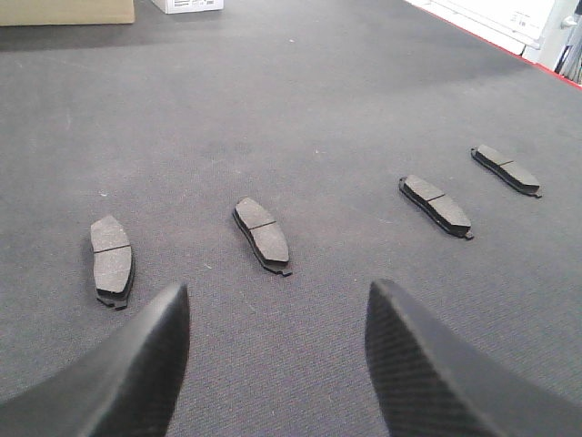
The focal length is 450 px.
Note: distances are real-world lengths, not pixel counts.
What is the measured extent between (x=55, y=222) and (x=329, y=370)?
0.308m

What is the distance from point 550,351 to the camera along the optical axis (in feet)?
1.303

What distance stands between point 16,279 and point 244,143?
1.034ft

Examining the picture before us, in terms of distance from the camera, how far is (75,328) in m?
0.371

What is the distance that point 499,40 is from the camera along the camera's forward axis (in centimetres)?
104.5

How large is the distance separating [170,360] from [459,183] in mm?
550

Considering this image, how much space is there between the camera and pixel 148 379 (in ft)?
0.289

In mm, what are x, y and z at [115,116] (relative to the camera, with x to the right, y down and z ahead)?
(-231, -118, 637)

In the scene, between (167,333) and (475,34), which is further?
(475,34)

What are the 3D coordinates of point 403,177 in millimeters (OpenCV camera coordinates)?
(162, -29, 584)

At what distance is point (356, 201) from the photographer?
534 mm

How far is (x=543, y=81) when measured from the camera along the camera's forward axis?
2.914ft

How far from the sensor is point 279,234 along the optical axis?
0.460 meters

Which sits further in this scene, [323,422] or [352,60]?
[352,60]

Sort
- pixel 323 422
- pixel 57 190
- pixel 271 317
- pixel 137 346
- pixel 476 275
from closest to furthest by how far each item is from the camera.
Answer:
1. pixel 137 346
2. pixel 323 422
3. pixel 271 317
4. pixel 476 275
5. pixel 57 190

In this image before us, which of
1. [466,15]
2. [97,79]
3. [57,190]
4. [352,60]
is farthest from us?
[466,15]

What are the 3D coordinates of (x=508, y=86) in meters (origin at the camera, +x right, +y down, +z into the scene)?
(0.434, -0.213, 0.851)

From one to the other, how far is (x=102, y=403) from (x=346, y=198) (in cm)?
48.0

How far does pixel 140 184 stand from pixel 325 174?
22.5 cm

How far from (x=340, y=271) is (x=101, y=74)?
1.738 feet

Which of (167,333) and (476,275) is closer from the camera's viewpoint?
(167,333)

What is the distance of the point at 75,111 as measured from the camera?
2.088 feet

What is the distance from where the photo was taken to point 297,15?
1069 mm
